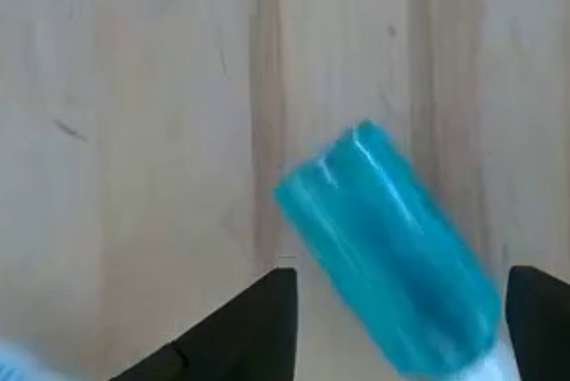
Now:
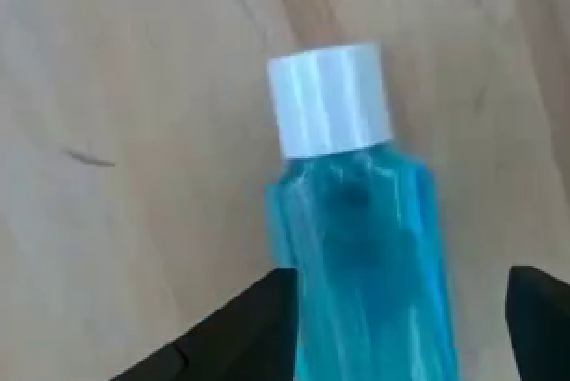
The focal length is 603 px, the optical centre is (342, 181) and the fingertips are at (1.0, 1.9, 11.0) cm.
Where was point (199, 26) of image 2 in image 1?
[185, 60]
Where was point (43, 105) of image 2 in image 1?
[50, 83]
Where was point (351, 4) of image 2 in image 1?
[295, 76]
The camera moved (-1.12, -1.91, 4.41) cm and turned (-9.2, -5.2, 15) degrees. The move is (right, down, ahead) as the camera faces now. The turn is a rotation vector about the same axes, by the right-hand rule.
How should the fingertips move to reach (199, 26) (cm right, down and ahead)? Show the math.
Match in image 1: (185, 60)
Lens distortion: small
Without the rotation = (185, 60) rotated by (9.2, 5.2, -15) degrees = (198, -1)
Shift in y = -1 - 26 = -27 px
Pixels from centre = -1 - 181 = -182 px
Depth = (focal length * move down - pixels from centre * move ahead) / shift = (603 * (-1.91) - (-182) * 4.41) / (-27) = (-1151.73 - (-802.62)) / (-27) = -349.11 / (-27) = 12.9 cm
Right of the camera = (x - centre x) * depth / focal length = (199 - 342) * 12.9 / 603 = -3.1 cm
Down from the camera = (y - centre y) * depth / focal length = (26 - 181) * 12.9 / 603 = -3.3 cm
Offset = (right, down, depth) - fingertips = (-3.1, -3.3, 12.9) - (1.0, 1.9, 11.0) = (-4.1, -5.2, 1.9) cm
Would closing now pinch that exact spot? no
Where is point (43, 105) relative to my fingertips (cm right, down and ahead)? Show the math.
Match in image 1: (50, 83)
Lens distortion: small
Without the rotation = (50, 83) rotated by (9.2, 5.2, -15) degrees = (80, 60)
Shift in y = 60 - 105 = -45 px
Pixels from centre = 60 - 181 = -121 px
Depth = (focal length * move down - pixels from centre * move ahead) / shift = (603 * (-1.91) - (-121) * 4.41) / (-45) = (-1151.73 - (-533.61)) / (-45) = -618.12 / (-45) = 13.7 cm
Right of the camera = (x - centre x) * depth / focal length = (43 - 342) * 13.7 / 603 = -6.8 cm
Down from the camera = (y - centre y) * depth / focal length = (105 - 181) * 13.7 / 603 = -1.7 cm
Offset = (right, down, depth) - fingertips = (-6.8, -1.7, 13.7) - (1.0, 1.9, 11.0) = (-7.8, -3.6, 2.7) cm
Would closing now pinch that exact spot? no
